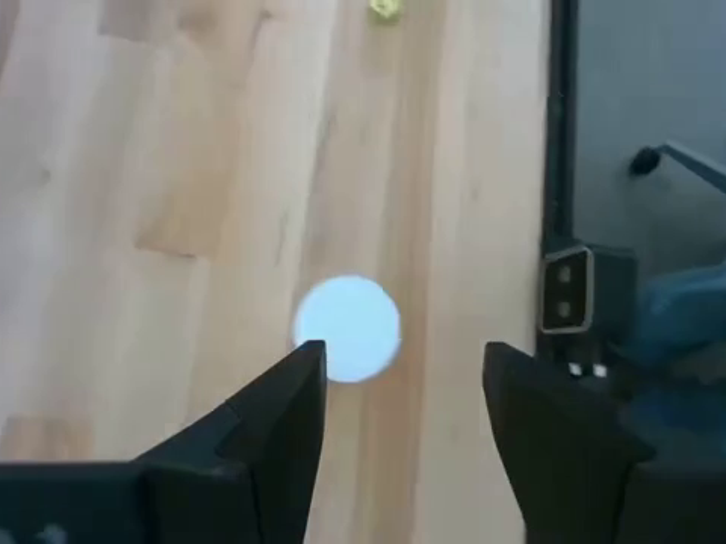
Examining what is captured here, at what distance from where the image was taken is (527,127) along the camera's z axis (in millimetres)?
304

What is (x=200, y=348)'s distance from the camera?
257mm

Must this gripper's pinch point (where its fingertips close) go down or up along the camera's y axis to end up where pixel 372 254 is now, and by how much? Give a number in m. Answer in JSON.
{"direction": "up", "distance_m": 0.030}

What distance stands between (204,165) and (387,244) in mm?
112

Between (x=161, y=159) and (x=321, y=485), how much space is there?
0.646 feet

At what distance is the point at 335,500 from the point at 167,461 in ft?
0.716

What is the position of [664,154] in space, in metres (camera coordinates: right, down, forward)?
(0.194, -0.076, 0.314)

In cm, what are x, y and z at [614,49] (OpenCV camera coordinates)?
(16.7, -14.8, 32.3)

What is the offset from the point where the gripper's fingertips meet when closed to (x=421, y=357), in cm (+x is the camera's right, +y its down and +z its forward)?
(2.2, 2.7, 16.2)

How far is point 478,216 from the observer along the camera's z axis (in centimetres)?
29.0

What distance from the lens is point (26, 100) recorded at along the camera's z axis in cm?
26.8

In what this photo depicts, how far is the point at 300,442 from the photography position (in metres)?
0.080

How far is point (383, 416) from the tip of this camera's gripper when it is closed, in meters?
0.164

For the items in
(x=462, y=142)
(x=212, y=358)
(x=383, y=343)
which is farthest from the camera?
(x=462, y=142)

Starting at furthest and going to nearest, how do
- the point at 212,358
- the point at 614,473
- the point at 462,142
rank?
the point at 462,142, the point at 212,358, the point at 614,473

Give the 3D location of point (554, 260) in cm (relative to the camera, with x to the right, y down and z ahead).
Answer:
(10.4, -0.6, 26.7)

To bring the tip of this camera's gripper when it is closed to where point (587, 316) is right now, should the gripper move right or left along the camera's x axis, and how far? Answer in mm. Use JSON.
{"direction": "right", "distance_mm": 99}

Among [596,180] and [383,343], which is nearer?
[383,343]

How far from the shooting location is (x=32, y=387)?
0.800 ft

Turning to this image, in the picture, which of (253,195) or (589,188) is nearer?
(253,195)

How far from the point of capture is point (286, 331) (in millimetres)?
264

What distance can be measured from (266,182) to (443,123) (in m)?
0.112

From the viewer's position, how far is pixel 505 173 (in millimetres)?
297

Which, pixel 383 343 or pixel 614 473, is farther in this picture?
pixel 383 343

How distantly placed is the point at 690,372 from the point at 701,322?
0.115ft

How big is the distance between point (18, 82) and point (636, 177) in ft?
1.207

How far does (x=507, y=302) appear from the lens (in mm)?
283
